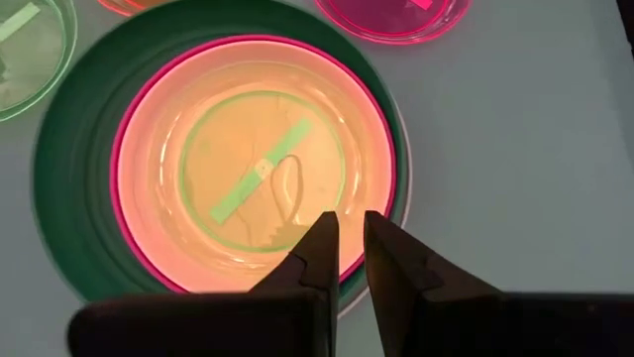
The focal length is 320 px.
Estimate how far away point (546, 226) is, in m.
0.267
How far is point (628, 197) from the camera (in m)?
0.277
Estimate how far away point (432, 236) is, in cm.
26.0
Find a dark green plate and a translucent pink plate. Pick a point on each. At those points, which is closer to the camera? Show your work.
Dark green plate: at (104, 273), depth ≈ 22.1 cm
Translucent pink plate: at (254, 149), depth ≈ 24.5 cm
Comparison: 22.1 < 24.5
Answer: dark green plate
